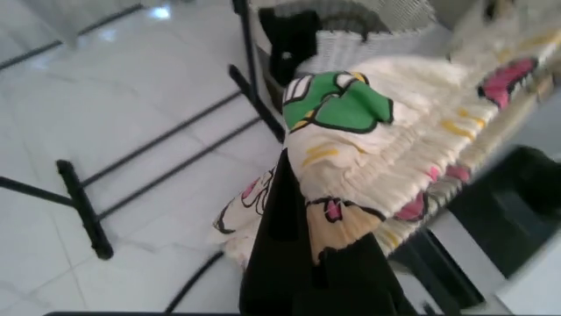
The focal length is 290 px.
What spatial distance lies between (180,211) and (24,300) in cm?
51.4

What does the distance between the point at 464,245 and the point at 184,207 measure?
80.7 centimetres

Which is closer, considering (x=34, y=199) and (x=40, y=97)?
(x=34, y=199)

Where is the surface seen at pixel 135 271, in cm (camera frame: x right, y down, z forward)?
(-45.3, 35.0, 89.2)

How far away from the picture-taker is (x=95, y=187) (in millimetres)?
992

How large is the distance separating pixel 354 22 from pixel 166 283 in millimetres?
1050

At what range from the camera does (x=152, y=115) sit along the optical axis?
1103 millimetres

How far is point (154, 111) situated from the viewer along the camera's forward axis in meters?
1.108

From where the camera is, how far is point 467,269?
445 mm

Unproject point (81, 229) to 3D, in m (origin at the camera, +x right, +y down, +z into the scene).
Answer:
(-0.660, 0.229, 0.940)

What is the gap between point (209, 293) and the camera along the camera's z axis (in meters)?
0.875

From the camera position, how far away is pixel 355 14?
0.937 m

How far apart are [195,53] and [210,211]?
2.263 ft

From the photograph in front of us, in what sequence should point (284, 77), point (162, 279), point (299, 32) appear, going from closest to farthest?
1. point (299, 32)
2. point (284, 77)
3. point (162, 279)

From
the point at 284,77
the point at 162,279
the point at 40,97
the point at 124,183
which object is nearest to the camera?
the point at 284,77

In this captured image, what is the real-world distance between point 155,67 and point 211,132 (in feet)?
1.337

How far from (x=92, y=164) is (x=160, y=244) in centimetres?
40.5

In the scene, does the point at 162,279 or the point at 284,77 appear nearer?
the point at 284,77

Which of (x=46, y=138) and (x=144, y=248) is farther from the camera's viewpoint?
(x=46, y=138)

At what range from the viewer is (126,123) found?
108.9 cm

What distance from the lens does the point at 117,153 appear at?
1.043 meters

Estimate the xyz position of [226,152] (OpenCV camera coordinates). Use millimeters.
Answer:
(-192, -31, 1048)

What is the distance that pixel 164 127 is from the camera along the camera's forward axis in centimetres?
108.2
